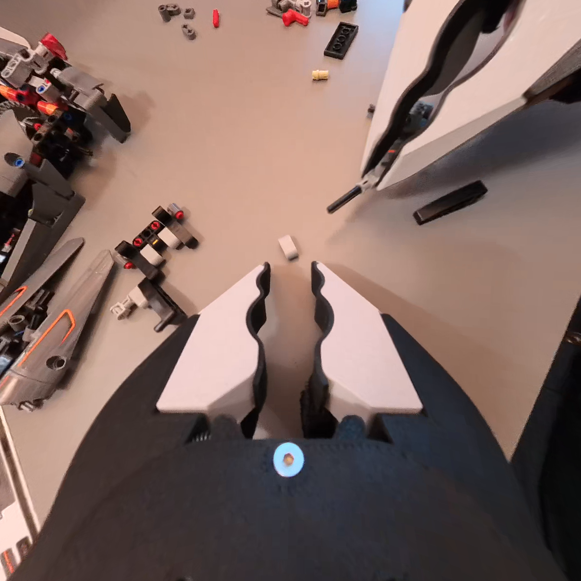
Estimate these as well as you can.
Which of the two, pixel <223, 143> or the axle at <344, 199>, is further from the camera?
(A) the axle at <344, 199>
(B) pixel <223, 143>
B
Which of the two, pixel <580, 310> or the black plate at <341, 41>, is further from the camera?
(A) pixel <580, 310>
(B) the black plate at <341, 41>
B
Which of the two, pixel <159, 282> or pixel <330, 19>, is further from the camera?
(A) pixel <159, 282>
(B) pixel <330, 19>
B
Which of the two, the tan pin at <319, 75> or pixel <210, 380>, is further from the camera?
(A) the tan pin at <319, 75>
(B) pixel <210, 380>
A
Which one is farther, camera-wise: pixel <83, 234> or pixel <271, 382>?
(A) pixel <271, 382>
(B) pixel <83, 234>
B
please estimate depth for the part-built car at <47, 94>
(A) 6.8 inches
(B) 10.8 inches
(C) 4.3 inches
A
